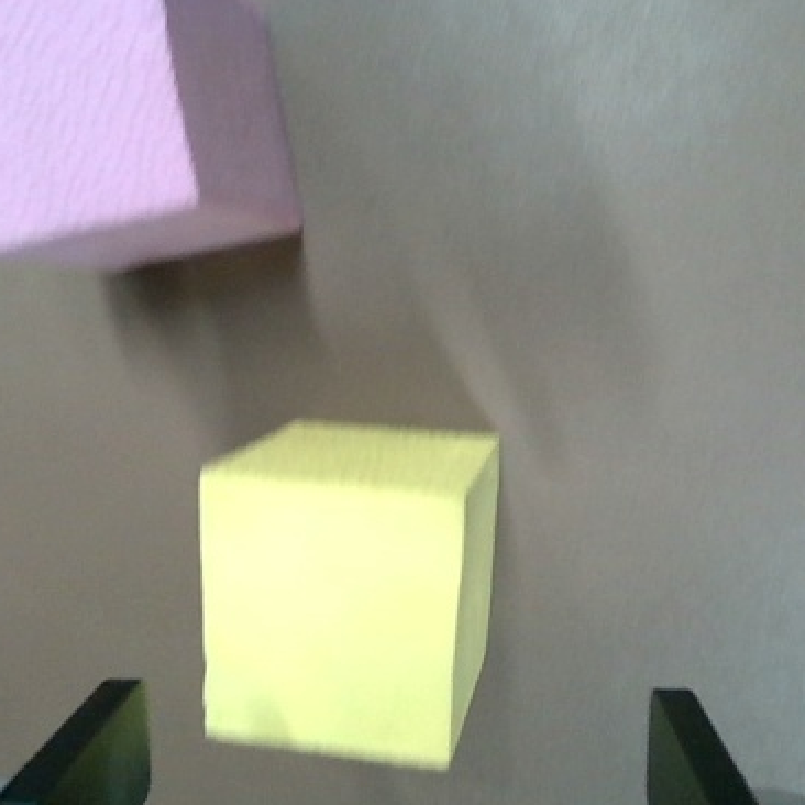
Operator: Across the image, toward the pink block located at (x=97, y=75), which way does the yellow block located at (x=346, y=533) need to go? Left or right?
Robot: left
Operator: Is the gripper's fingertip position past the pink block located at (x=97, y=75) after moving 1 centimeter forward?
Robot: No.
